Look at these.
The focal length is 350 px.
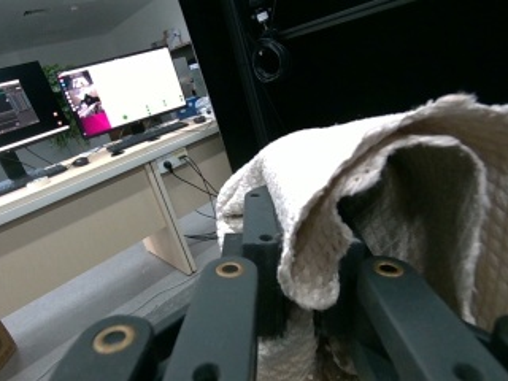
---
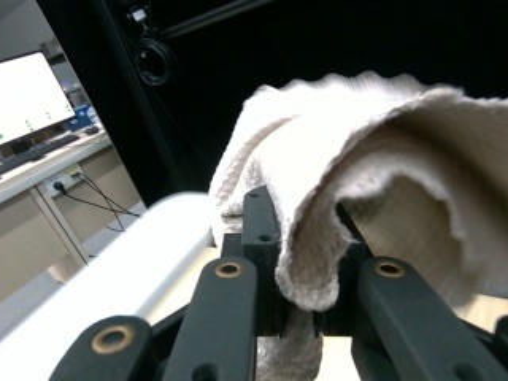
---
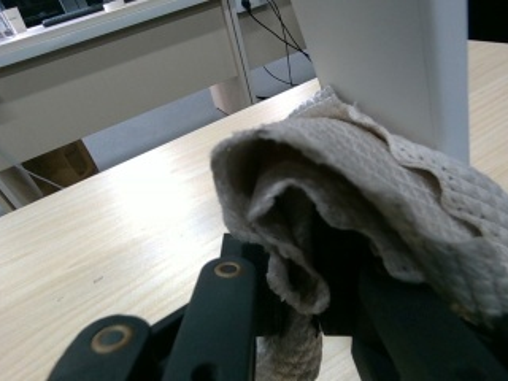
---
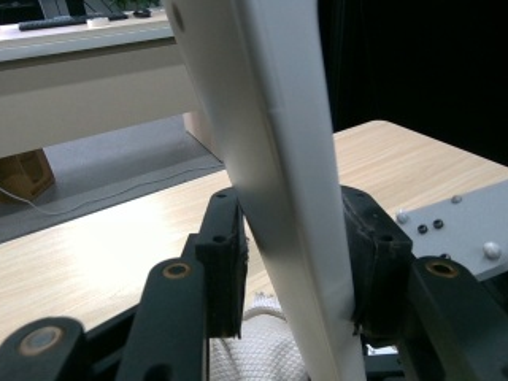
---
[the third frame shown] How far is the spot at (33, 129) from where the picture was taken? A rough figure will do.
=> Roughly 1.4 m.
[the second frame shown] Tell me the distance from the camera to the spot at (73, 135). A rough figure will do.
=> Roughly 1.8 m.
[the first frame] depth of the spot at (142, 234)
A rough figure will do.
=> Roughly 1.7 m.
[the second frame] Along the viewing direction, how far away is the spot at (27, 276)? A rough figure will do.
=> Roughly 1.5 m.
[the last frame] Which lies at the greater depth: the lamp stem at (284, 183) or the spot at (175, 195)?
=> The spot at (175, 195).
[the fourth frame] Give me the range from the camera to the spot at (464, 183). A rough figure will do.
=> Roughly 0.5 m.
